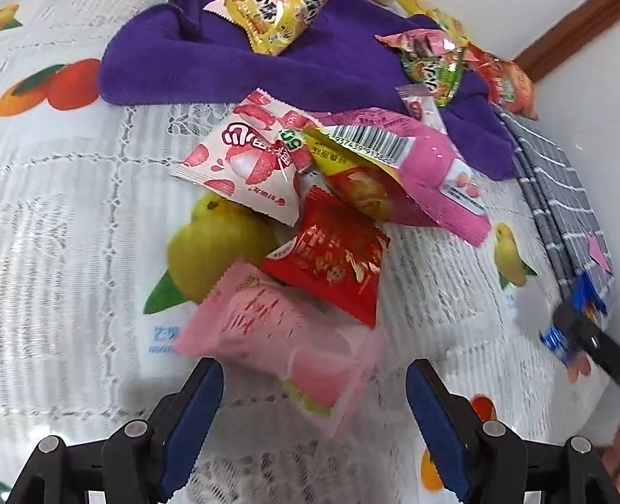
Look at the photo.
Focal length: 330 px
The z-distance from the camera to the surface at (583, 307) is 16.5cm.
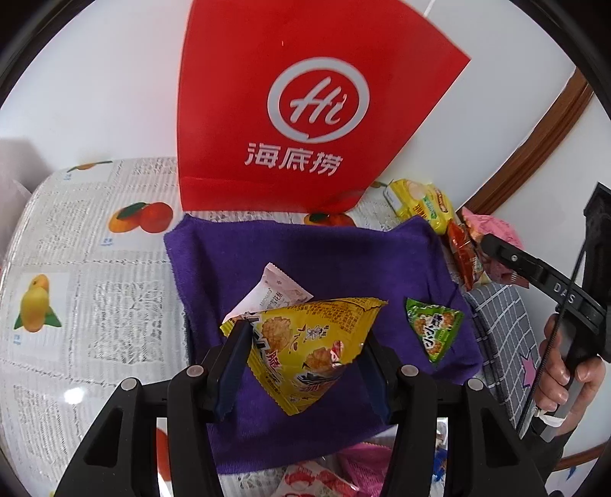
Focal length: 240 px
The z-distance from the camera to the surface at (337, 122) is 17.8cm.
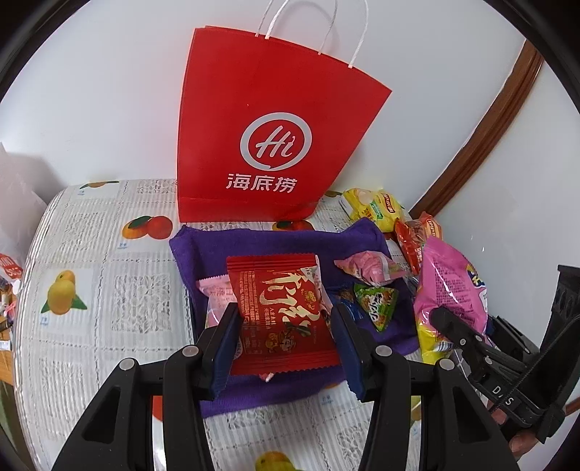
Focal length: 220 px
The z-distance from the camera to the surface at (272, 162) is 26.4cm.
